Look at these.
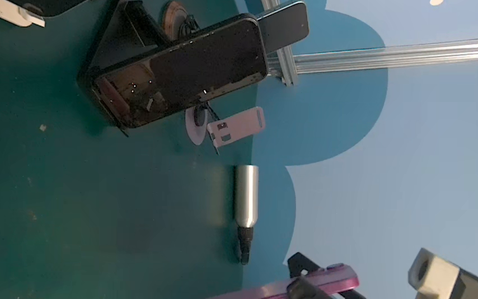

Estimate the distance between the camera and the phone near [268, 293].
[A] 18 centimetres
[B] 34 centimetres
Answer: B
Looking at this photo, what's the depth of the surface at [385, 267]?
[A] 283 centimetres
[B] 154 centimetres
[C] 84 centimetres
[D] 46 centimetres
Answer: C
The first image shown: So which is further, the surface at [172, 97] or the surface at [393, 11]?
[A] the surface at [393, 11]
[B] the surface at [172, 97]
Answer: A
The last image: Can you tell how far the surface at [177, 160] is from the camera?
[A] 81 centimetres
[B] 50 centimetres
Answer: B
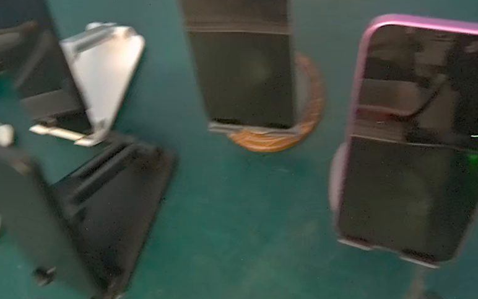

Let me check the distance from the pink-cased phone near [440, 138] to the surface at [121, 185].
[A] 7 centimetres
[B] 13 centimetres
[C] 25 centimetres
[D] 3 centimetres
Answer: C
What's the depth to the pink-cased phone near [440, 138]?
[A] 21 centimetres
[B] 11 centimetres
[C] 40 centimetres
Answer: A
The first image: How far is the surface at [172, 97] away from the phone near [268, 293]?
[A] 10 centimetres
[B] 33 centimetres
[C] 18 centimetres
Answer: C
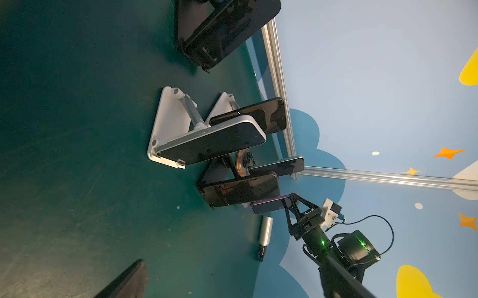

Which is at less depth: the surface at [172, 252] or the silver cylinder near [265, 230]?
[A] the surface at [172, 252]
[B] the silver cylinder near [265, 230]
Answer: A
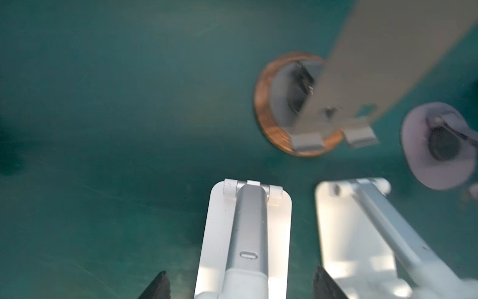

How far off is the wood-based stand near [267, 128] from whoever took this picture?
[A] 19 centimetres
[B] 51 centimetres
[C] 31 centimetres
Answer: A
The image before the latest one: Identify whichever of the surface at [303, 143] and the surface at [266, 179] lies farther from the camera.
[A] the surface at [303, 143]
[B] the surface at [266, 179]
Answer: A
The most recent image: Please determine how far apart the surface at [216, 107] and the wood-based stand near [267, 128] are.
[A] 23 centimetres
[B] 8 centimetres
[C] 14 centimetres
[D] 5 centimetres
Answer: D
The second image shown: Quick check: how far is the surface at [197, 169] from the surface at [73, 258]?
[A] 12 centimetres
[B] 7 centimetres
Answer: A
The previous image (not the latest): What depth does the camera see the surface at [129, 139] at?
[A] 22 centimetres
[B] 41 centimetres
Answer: A
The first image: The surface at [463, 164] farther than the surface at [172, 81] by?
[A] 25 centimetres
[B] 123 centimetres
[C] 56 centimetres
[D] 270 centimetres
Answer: C
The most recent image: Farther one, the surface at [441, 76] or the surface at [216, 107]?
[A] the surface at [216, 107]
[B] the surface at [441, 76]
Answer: B
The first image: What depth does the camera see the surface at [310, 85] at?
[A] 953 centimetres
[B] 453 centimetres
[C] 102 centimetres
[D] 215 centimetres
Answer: C
